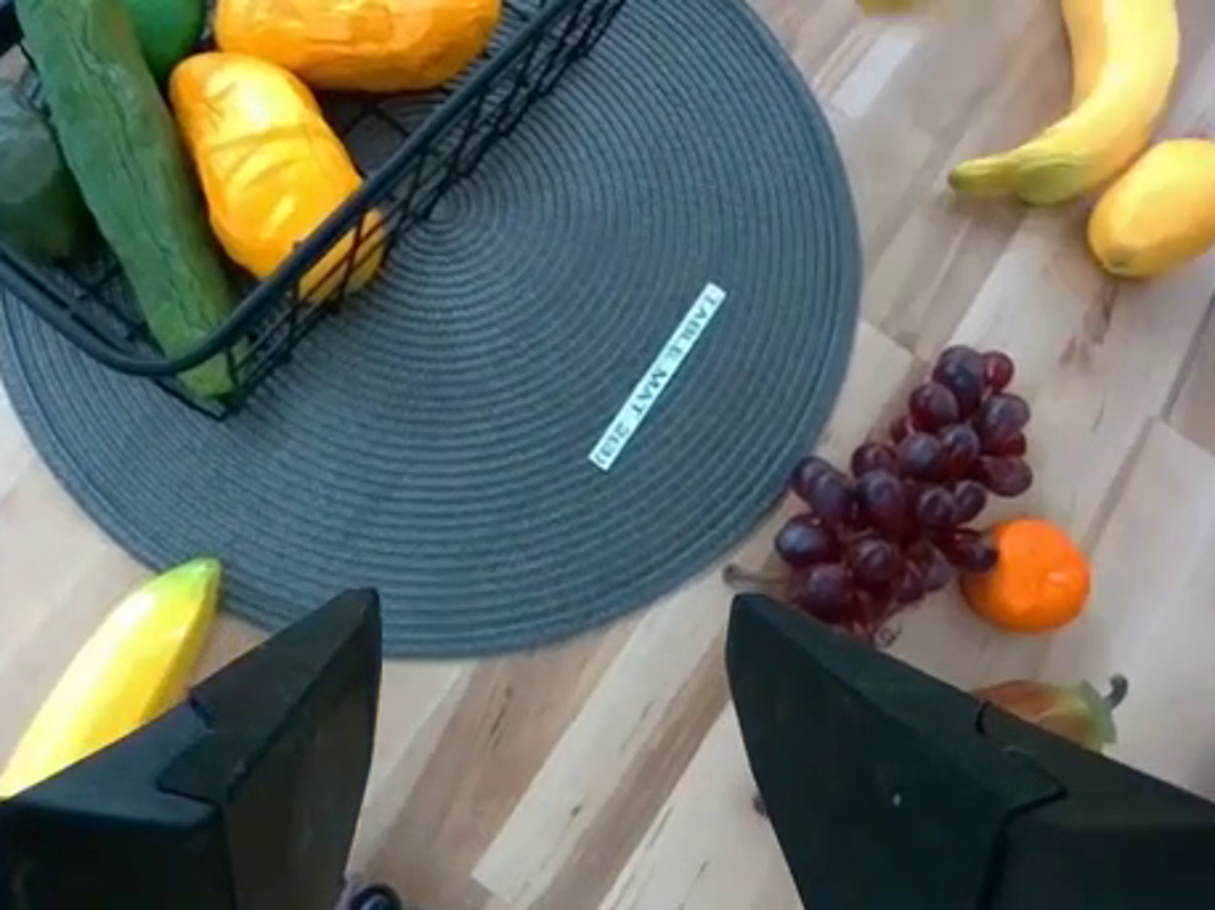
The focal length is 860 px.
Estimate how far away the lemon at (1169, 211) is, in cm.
35.5
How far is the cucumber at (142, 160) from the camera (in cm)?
29.9
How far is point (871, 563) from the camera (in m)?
0.29
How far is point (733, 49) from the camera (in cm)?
39.3
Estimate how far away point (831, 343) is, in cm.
36.1
